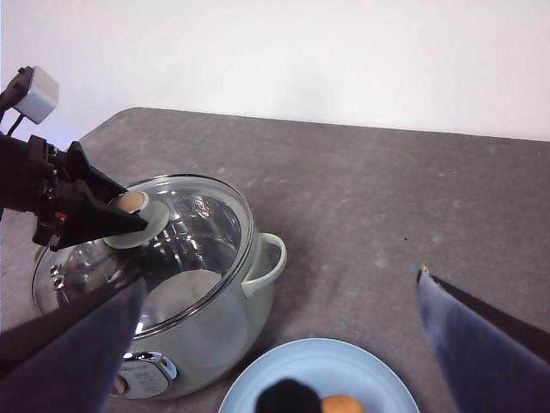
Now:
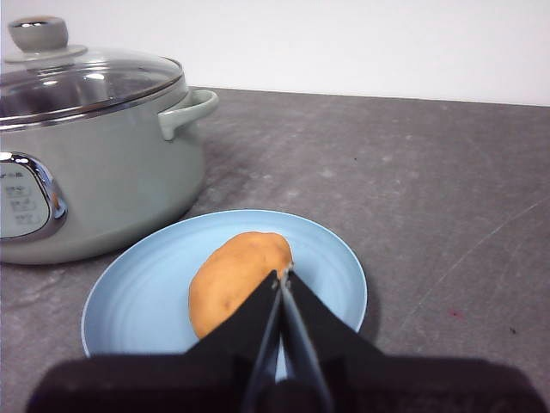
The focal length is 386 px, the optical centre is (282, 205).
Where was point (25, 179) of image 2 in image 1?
[149, 368]
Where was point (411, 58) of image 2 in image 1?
[457, 97]
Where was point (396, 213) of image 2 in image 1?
hidden
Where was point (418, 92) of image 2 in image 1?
[465, 127]
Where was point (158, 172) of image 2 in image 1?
[243, 323]
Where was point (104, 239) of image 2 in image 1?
[207, 382]
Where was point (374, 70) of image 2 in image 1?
[418, 105]
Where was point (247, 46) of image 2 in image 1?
[286, 81]
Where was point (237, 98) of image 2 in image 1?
[281, 136]
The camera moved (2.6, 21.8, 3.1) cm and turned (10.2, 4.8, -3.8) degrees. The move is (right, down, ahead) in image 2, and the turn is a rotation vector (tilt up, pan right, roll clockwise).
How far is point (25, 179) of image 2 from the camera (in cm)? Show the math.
Match in image 1: (149, 368)
Lens distortion: small
Without the rotation = (149, 368) rotated by (-10.2, -4.8, 3.8) degrees = (81, 453)
Parallax in y = 453 - 179 = 274 px
Pixels from centre = 453 - 205 = 248 px
Depth = (focal length * move down - pixels from centre * move ahead) / parallax = (386 * 21.8 - 248 * 3.1) / 274 = (8414.8 - 768.8) / 274 = 7646 / 274 = 27.9 cm
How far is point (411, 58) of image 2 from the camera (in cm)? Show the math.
Match in image 1: (457, 97)
Lens distortion: small
Without the rotation = (457, 97) rotated by (-10.2, -4.8, 3.8) degrees = (419, 181)
Parallax in y = 181 - 58 = 123 px
Pixels from centre = 181 - 205 = -24 px
Depth = (focal length * move down - pixels from centre * move ahead) / parallax = (386 * 21.8 - (-24) * 3.1) / 123 = (8414.8 - (-74.4)) / 123 = 8489.2 / 123 = 69.0 cm
